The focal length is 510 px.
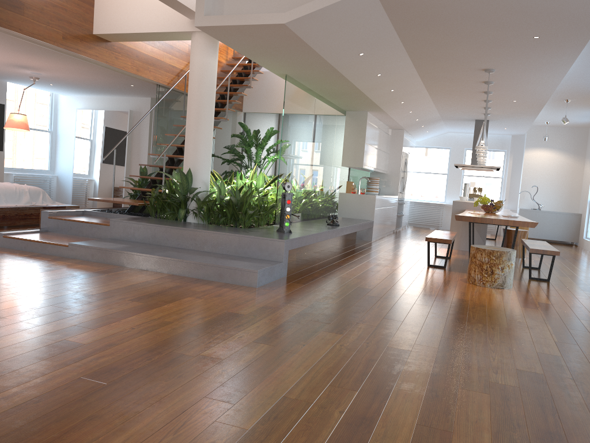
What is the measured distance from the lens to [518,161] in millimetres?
12757

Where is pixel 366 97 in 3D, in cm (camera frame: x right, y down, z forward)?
(107, -184, 760)

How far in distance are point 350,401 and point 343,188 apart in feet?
24.3

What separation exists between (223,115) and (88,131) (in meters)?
3.54

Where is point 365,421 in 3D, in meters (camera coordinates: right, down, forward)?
(0.28, 0.81, 2.06)

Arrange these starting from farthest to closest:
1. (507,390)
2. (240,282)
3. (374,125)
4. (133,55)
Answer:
(374,125) > (133,55) > (240,282) > (507,390)

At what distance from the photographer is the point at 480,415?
221 centimetres

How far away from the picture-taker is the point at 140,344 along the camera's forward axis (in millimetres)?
2773

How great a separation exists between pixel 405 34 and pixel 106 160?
277 inches

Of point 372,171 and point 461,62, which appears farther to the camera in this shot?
point 372,171

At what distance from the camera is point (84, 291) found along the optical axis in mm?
3845

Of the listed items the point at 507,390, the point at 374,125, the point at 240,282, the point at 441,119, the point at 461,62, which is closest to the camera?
the point at 507,390

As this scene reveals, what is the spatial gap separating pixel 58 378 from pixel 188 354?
643 millimetres

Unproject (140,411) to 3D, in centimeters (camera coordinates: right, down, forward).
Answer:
(-61, 74, 200)

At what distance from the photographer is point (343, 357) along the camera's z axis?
2820 millimetres

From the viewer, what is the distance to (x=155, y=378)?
2.33 metres

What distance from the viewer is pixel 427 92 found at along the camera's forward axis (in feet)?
26.8

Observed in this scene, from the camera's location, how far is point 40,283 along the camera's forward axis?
3970 millimetres

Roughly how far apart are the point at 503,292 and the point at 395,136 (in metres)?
6.66

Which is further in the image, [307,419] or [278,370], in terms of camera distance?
[278,370]

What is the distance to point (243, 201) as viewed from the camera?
5825 millimetres

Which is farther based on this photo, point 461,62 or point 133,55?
point 133,55

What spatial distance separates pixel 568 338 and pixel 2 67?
27.6 ft
